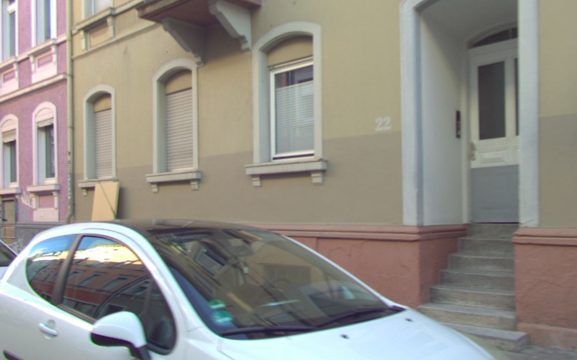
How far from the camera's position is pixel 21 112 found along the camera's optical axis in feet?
43.9

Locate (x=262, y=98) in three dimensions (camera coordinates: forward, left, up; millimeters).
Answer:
(7781, 371, 1145)

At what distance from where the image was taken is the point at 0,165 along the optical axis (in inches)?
563

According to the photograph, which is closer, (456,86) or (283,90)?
(456,86)

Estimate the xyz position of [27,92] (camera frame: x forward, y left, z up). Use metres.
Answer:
(12.92, 6.26, 2.04)

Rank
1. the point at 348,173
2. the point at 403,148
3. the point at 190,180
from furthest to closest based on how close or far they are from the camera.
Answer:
the point at 190,180
the point at 348,173
the point at 403,148

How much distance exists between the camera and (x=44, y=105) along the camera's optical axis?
12466 mm

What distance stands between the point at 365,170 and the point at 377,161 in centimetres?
19

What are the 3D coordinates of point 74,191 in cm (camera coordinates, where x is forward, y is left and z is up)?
(1149, 461, -24)

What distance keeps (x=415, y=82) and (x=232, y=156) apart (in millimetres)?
3147

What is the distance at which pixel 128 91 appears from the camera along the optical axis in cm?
1018

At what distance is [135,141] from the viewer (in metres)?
9.91

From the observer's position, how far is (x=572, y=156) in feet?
16.4

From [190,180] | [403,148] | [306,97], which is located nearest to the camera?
[403,148]

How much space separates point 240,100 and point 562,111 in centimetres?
447

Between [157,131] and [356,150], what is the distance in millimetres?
4337

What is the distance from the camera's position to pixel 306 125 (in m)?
7.49

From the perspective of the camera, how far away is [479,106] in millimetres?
7064

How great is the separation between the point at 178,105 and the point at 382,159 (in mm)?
4401

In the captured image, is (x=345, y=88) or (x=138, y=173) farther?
(x=138, y=173)

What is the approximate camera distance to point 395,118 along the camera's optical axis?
6231mm

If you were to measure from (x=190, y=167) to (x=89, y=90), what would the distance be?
11.8 feet

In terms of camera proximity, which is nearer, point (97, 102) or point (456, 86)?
point (456, 86)
